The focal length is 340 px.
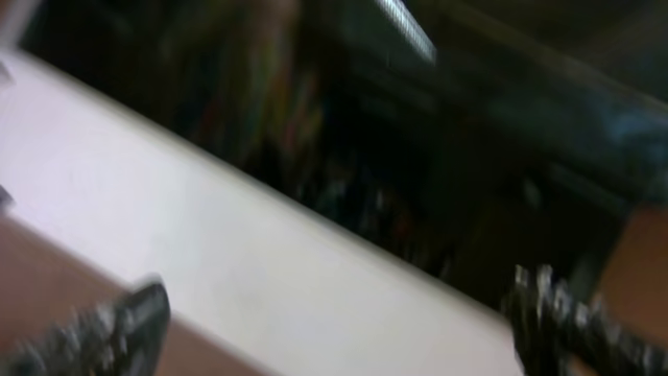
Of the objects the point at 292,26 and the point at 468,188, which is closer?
the point at 468,188

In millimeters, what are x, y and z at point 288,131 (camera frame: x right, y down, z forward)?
(-120, -157, 958)

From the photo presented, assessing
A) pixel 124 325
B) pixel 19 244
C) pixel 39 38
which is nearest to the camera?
pixel 124 325

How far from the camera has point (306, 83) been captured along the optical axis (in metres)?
0.980

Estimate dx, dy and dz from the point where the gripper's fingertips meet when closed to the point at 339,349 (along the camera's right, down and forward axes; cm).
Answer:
(2.1, 35.2, 70.7)

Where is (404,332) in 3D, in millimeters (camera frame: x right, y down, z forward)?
(173, 344, 795)

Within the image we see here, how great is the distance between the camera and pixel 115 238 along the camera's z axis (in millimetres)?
845

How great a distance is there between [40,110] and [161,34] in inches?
15.30

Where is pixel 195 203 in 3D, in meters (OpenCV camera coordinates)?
(-0.335, 0.041, 0.836)

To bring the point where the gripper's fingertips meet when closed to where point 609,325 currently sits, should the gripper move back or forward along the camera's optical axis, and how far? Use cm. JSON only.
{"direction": "back", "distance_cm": 3.2}

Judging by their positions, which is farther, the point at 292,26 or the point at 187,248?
the point at 292,26

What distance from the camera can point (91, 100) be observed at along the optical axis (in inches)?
34.47

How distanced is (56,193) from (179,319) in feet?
1.485

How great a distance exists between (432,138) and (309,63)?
414mm

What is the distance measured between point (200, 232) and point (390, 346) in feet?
1.748

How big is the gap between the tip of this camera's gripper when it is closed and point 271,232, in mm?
745

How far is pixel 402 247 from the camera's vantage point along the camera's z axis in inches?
34.33

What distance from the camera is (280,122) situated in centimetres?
96.4

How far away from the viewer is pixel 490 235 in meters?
0.881

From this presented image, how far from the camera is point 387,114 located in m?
0.951

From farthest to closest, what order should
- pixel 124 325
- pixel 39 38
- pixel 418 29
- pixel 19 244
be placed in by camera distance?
pixel 39 38 > pixel 418 29 > pixel 19 244 > pixel 124 325

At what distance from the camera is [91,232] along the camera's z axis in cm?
85.0

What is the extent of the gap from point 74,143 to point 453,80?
1.021 m

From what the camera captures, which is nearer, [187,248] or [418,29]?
[187,248]

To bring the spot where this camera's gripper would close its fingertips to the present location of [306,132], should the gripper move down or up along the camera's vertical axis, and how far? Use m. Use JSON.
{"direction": "up", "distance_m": 0.188}

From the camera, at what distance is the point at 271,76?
3.244ft

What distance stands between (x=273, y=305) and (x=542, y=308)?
2.631 feet
